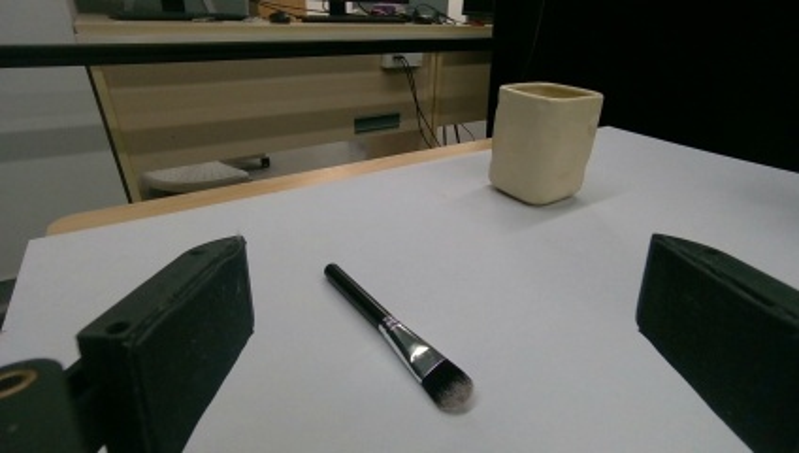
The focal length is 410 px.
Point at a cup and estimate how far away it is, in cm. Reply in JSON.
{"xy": [545, 142], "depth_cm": 37.8}
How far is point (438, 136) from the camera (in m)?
1.856
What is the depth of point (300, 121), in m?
1.491
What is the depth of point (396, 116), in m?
1.688
